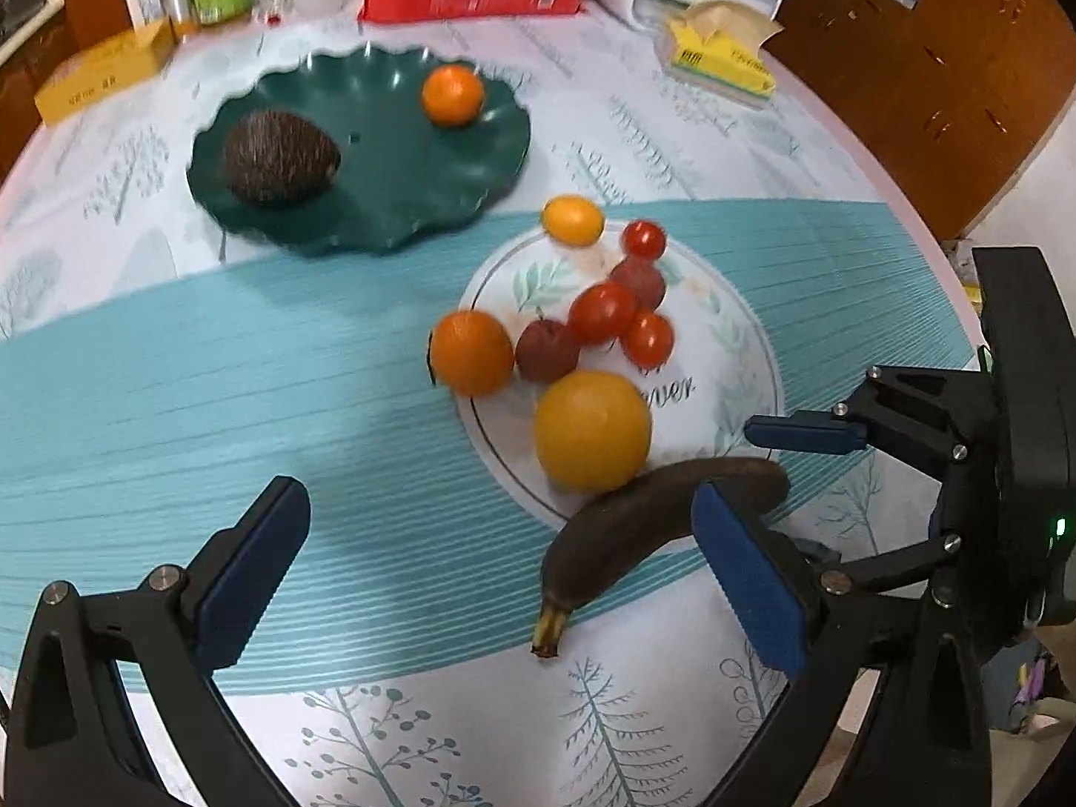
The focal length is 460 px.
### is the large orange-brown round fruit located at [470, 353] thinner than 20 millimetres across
no

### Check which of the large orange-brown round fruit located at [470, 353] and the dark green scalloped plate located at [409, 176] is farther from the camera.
the dark green scalloped plate

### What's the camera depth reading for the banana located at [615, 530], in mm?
165 millimetres

